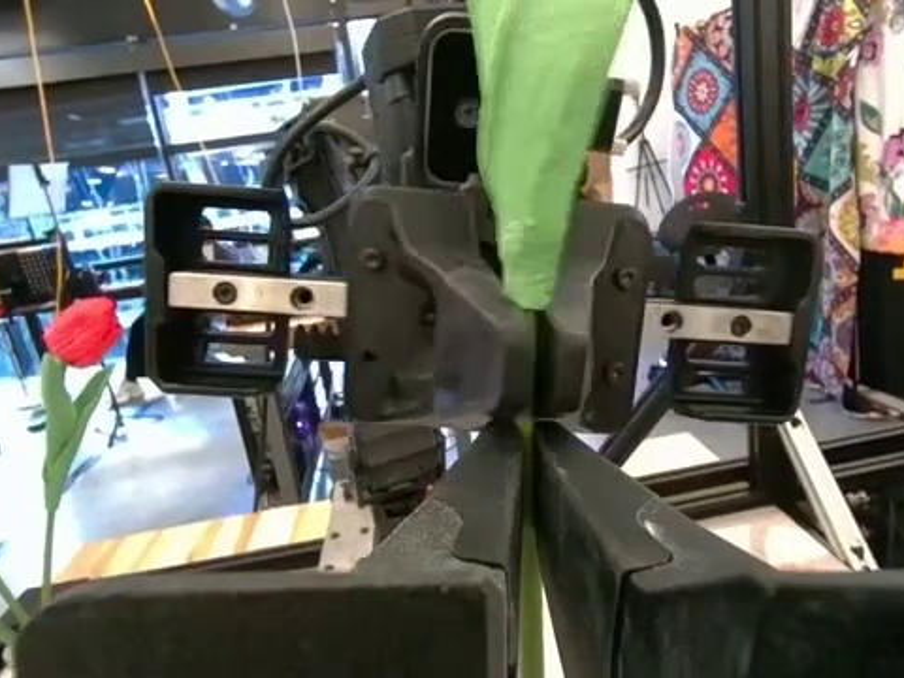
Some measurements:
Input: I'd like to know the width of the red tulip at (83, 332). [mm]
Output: 44 millimeters
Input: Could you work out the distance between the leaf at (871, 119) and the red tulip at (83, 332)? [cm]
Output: 259.0 centimeters
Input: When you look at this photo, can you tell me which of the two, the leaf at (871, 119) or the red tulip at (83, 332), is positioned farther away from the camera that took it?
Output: The leaf
